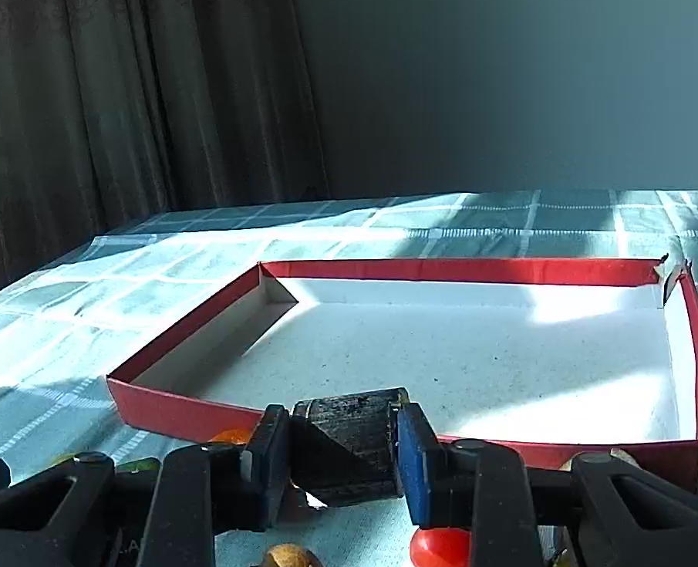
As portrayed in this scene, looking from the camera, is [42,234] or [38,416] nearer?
[38,416]

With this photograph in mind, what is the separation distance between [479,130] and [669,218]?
755 mm

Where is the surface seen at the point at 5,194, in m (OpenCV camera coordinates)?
(-0.609, -0.158, 0.886)

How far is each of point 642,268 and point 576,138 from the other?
0.849m

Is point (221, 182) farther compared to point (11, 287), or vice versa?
point (221, 182)

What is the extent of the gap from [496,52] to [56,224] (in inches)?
37.98

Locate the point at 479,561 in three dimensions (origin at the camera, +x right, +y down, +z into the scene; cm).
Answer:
(1.6, 3.3, 6.2)

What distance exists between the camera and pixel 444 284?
0.411 m

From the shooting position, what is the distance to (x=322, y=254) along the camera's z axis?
1.854ft

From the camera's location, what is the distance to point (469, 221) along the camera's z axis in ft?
1.959

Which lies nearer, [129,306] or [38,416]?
[38,416]

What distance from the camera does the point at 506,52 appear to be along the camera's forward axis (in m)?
1.115

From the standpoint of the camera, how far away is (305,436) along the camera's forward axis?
0.429 ft

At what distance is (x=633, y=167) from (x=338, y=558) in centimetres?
107.2

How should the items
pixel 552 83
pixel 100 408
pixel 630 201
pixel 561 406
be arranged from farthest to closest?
pixel 552 83
pixel 630 201
pixel 100 408
pixel 561 406

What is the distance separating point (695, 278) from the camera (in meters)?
0.386

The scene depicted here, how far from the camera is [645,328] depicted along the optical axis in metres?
0.334

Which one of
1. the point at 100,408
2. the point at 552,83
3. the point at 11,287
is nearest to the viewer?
the point at 100,408

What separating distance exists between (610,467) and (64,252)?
113.7 centimetres

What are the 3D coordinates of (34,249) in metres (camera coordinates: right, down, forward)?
(-0.595, -0.064, 0.978)

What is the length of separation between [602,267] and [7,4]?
1.095 meters

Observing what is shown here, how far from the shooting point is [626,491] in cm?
7.9

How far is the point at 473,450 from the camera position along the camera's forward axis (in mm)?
96
